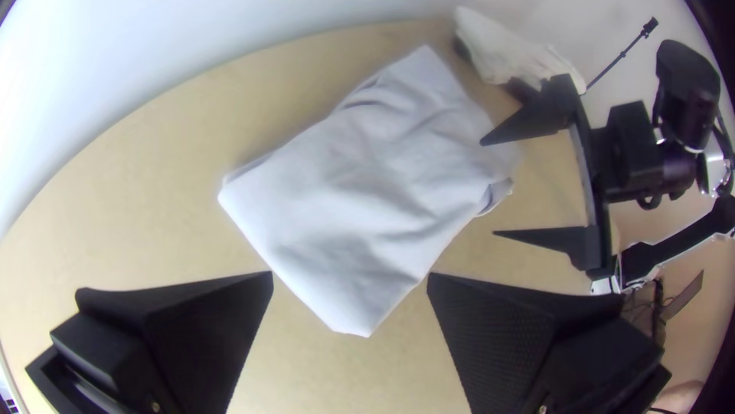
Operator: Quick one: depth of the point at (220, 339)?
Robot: About 6.6 centimetres
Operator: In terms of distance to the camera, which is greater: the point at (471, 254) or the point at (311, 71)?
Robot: The point at (311, 71)
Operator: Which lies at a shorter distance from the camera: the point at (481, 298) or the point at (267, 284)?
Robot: The point at (481, 298)
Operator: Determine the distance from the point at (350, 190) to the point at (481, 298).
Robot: About 16.6 centimetres
